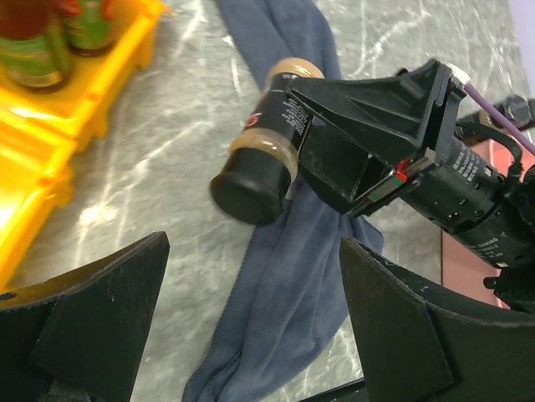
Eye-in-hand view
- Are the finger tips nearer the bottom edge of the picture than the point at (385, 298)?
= no
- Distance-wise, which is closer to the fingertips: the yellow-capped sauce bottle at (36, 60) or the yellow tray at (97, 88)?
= yellow tray
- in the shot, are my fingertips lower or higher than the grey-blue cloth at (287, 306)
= higher
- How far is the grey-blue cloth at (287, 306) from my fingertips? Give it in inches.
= 8.4
